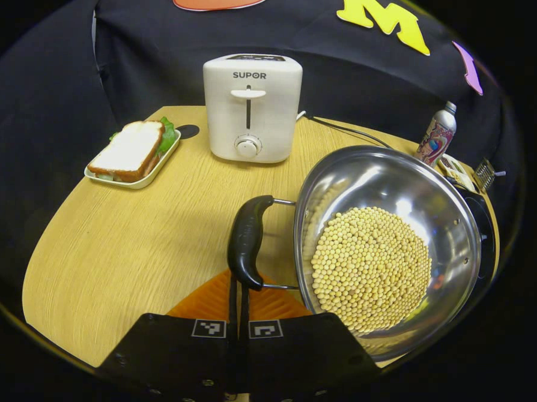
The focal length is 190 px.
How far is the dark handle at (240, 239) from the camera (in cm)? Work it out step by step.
Actual span: about 2.0 cm
Opposite edges: (229, 238), (261, 242)
Apparent span = sqrt((261 - 229)^2 + (242 - 238)^2) = 32 px
Depth = focal length * actual span / apparent span = 190 * 2.0 / 32 = 11.9 cm
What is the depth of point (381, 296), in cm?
12.2
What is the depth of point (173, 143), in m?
0.262
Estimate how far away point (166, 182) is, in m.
0.233
